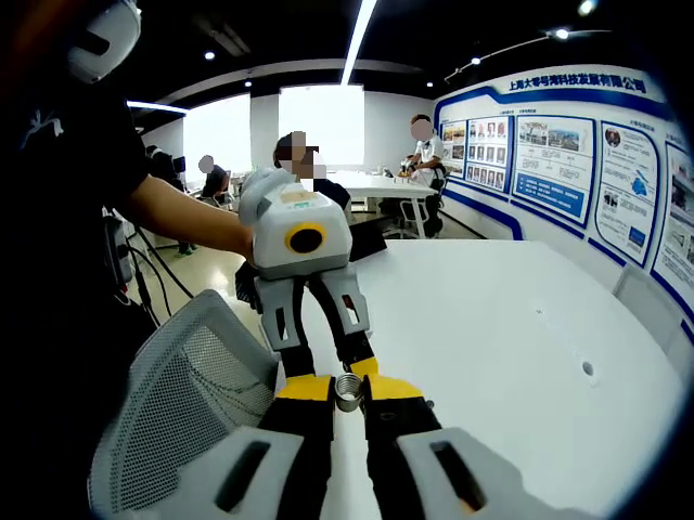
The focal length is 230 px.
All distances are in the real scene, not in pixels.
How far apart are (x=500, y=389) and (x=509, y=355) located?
8.4cm

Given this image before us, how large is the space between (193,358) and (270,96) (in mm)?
4877

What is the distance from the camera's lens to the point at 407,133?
3.923 m

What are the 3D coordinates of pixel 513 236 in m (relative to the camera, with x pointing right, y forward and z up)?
(2.017, 2.314, 0.394)

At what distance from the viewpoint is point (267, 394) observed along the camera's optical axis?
30.6 centimetres

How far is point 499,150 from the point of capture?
2.261 m

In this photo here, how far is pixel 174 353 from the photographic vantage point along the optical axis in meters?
0.193

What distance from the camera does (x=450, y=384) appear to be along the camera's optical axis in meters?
0.295

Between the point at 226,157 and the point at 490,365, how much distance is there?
5065 millimetres

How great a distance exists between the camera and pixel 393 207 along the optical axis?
249.8 centimetres

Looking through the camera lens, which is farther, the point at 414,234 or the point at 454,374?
the point at 414,234

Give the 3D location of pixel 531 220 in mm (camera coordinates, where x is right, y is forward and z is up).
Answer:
(2037, 1952, 541)

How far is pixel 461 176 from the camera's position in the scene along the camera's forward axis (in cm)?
332.1

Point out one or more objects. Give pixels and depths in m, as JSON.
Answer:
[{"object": "spring", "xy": [348, 390], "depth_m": 0.112}]

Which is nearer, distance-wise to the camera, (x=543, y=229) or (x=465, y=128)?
(x=543, y=229)

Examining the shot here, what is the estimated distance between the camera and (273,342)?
6.07 inches

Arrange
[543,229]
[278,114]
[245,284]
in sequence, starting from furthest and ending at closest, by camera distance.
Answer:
[278,114]
[543,229]
[245,284]

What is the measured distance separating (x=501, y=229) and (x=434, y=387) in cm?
299.3
